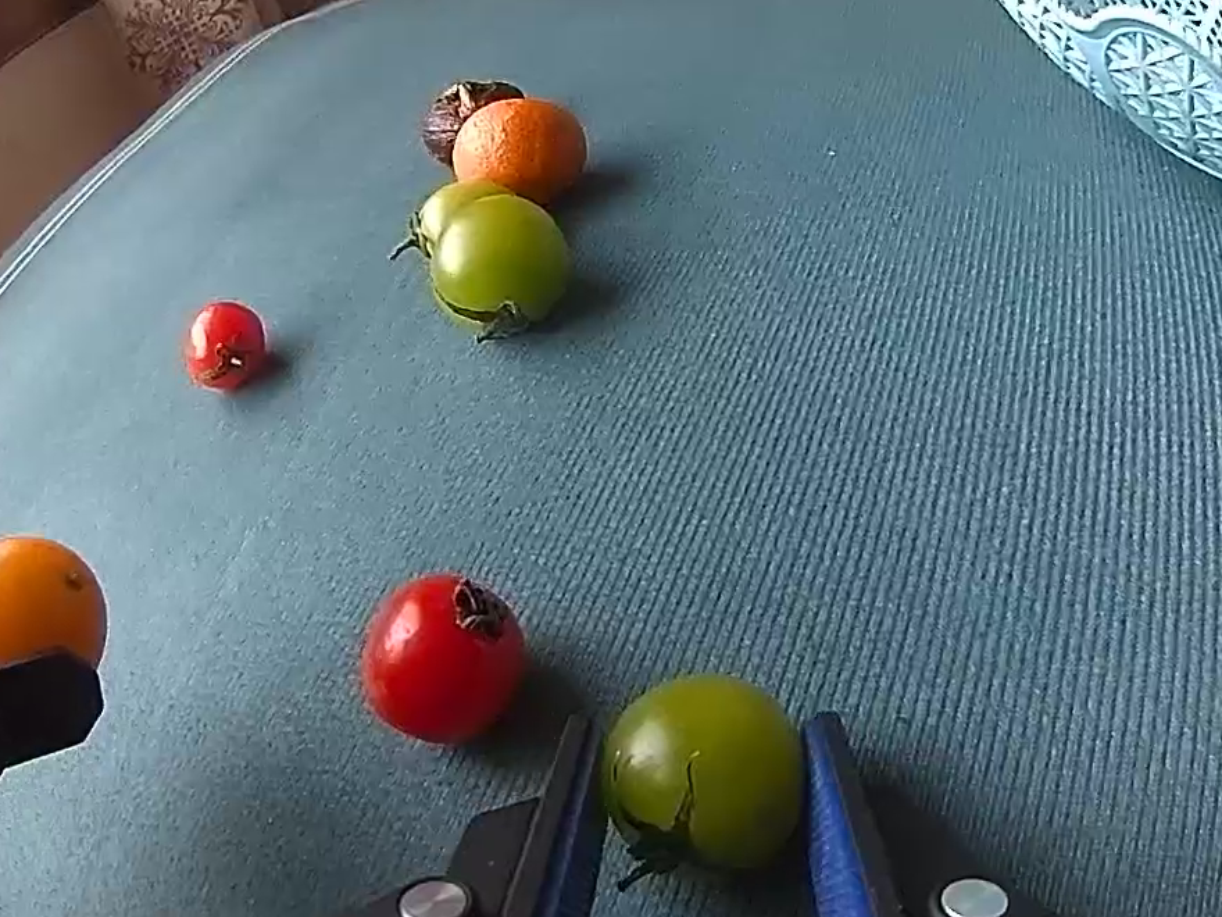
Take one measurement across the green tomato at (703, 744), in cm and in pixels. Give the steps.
Real span ≈ 2.7 cm
Edge pixels: (697, 864), (708, 673)
Apparent span = √((708 − 697)² + (864 − 673)²) = 191 px
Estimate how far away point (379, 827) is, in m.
0.14
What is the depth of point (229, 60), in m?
0.51
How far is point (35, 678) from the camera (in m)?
0.11
